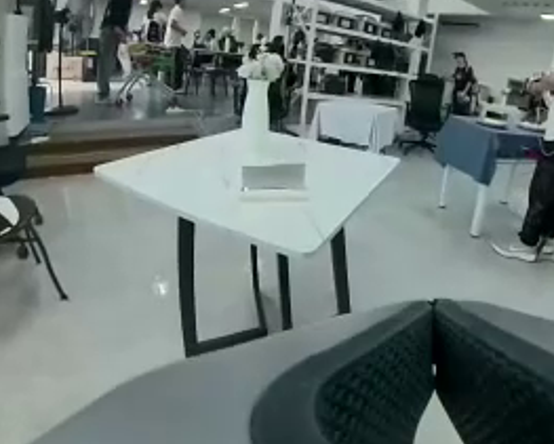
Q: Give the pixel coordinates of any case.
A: <272, 182>
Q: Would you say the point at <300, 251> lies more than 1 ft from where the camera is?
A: yes
